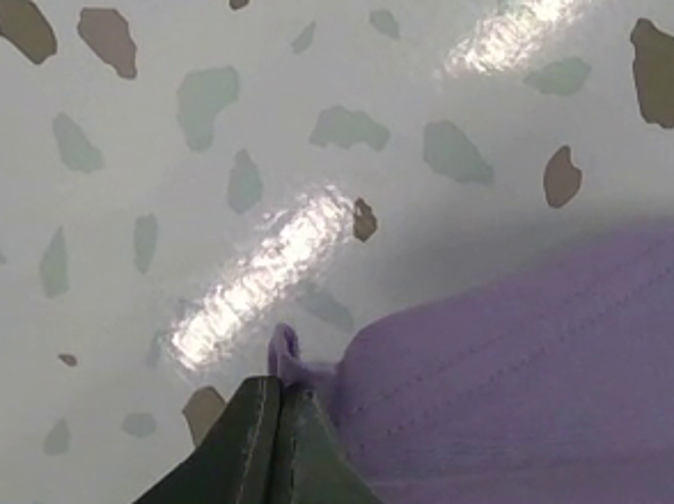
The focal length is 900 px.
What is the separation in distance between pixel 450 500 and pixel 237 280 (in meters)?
0.076

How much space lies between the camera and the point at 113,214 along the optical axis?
0.230m

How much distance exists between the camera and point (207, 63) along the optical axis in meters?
0.221

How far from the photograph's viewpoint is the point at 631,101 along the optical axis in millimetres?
207

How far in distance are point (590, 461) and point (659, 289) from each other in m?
0.046

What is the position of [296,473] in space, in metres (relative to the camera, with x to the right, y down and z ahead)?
(-0.005, 0.025, 0.101)

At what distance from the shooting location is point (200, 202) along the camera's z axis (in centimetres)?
22.6

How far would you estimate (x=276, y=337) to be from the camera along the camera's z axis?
223 mm

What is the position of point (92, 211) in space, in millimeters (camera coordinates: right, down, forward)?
(-63, -10, 231)

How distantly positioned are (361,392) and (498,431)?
3.6 cm

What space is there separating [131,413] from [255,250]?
56 mm

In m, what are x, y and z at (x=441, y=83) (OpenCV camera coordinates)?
(0.025, -0.040, 0.213)

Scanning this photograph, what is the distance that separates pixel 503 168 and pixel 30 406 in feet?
0.461

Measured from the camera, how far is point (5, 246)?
23.6 centimetres

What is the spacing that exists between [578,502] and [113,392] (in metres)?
0.123

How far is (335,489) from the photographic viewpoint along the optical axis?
0.316ft

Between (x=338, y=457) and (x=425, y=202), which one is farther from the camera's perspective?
(x=425, y=202)

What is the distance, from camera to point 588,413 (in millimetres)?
217

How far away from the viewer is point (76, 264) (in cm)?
23.4

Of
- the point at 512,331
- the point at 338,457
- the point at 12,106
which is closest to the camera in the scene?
the point at 338,457

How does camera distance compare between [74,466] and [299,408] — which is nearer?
[299,408]

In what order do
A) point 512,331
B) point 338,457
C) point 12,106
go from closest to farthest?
point 338,457, point 512,331, point 12,106

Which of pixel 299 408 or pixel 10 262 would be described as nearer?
pixel 299 408
